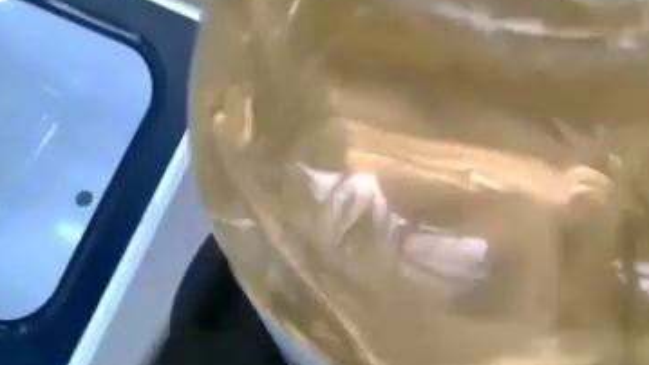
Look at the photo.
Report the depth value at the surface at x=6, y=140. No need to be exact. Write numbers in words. five inches
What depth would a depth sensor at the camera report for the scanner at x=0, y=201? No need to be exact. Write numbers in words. five inches
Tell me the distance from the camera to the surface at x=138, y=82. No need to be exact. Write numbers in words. five inches
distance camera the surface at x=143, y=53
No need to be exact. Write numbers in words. five inches
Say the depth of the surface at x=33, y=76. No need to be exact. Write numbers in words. five inches
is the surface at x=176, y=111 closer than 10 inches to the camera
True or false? true
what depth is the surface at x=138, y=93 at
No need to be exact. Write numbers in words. five inches
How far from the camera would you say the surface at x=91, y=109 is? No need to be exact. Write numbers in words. five inches
